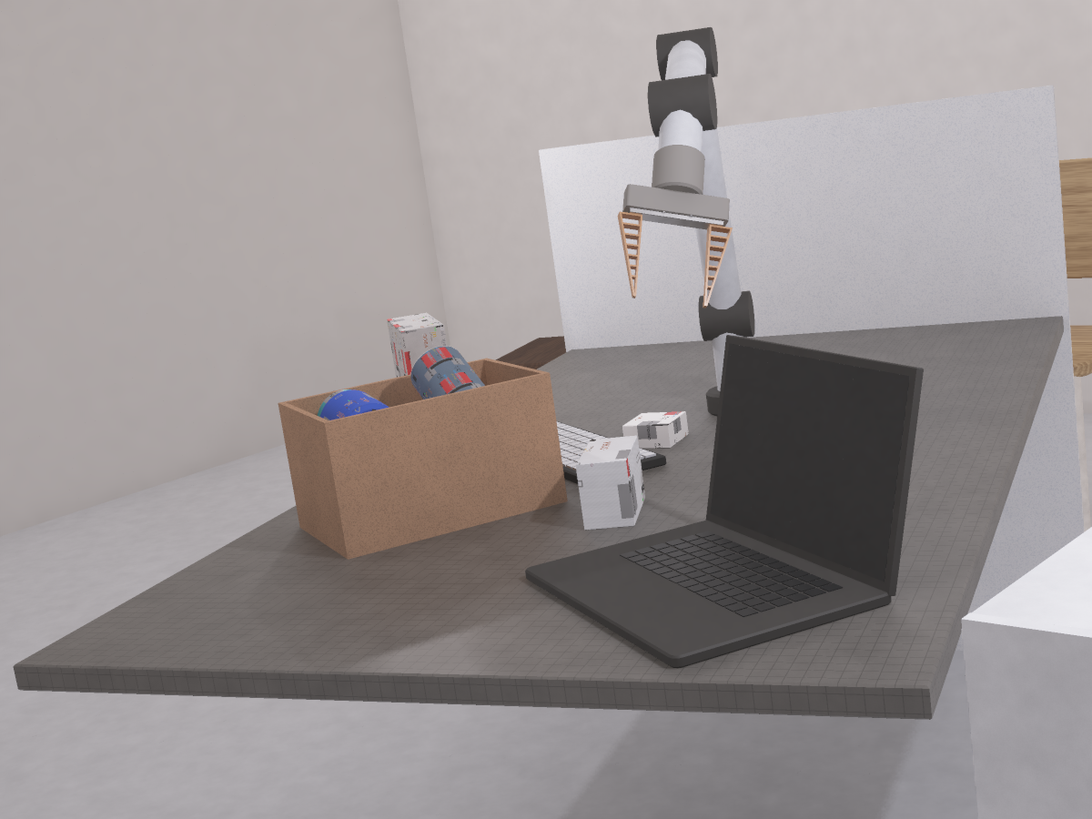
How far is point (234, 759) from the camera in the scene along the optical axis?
291.2cm

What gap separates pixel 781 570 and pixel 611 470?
0.32m

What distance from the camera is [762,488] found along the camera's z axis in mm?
1634

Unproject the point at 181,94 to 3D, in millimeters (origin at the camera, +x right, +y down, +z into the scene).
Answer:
(-1303, -1127, 5409)

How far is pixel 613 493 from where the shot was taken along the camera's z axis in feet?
5.88

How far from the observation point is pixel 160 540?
4622 millimetres

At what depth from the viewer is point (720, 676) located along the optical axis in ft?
4.31

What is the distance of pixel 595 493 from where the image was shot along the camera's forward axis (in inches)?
70.69

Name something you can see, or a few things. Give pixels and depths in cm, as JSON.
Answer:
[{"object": "box", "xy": [611, 482], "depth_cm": 178.9}]

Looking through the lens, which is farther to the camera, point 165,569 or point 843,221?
point 165,569

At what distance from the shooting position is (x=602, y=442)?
188.3 centimetres

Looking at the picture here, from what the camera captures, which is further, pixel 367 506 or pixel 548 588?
pixel 367 506

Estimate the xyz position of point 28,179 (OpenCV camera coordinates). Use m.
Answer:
(-1.707, -0.758, 4.993)

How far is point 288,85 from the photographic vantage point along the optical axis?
226.55 inches

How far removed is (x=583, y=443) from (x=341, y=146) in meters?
4.02

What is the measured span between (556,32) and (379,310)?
4.362ft

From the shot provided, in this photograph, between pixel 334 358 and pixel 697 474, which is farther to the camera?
pixel 334 358

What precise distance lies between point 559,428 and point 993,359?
0.72 metres
